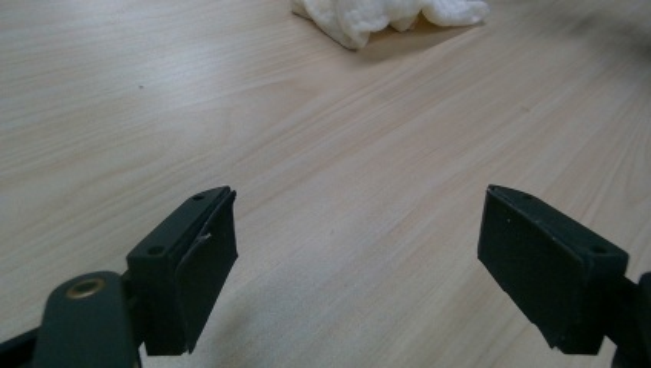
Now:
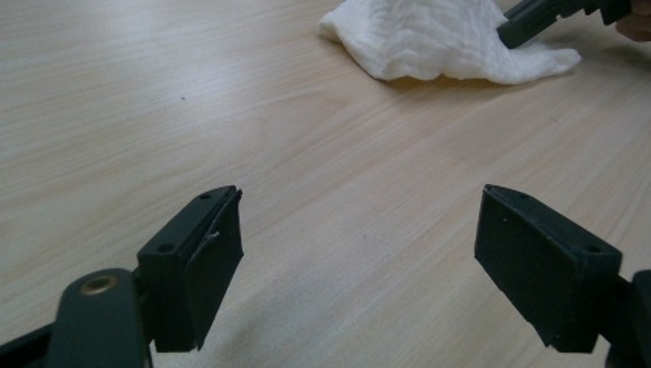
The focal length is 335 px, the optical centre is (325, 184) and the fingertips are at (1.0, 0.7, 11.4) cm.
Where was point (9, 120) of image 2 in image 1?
out of view
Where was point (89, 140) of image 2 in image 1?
[33, 132]
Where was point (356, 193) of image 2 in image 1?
[325, 187]
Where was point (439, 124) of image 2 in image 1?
[412, 114]
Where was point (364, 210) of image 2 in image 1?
[333, 204]
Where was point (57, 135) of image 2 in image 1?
out of view
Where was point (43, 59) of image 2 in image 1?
out of view
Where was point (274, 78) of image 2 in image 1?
[240, 66]
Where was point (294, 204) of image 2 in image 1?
[259, 199]
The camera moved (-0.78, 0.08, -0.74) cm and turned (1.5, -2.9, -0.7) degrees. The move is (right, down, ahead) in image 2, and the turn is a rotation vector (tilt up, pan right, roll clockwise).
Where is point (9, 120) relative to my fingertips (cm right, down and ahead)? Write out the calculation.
Match in image 1: out of view, so can't triangulate
Depth ≈ 17.7 cm
Right of the camera ≈ -16.9 cm
Down from the camera ≈ -3.4 cm
From the fingertips = (right, down, depth) − fingertips = (-16.9, -3.4, 17.7) − (1.0, 0.7, 11.4) = (-17.9, -4.1, 6.3) cm
Is that point where the fingertips would close? no
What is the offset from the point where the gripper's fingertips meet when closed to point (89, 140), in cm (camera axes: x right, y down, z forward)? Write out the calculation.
Match in image 1: (33, 132)
Lens distortion: small
Without the rotation = (33, 132) rotated by (-1.5, 2.9, 0.7) degrees = (63, 140)
Parallax in x = 63 − 89 = -26 px
Pixels from centre = 63 − 325 = -262 px
Depth = (focal length × move right − pixels from centre × move ahead) / parallax = (335 × (-0.78) − (-262) × (-0.74)) / (-26) = (-261.3 − 193.88) / (-26) = -455.18 / (-26) = 17.5 cm
Right of the camera ≈ -12.5 cm
Down from the camera ≈ -2.3 cm
From the fingertips = (right, down, depth) − fingertips = (-12.5, -2.3, 17.5) − (1.0, 0.7, 11.4) = (-13.5, -3.0, 6.1) cm
Is that point where the fingertips would close? no
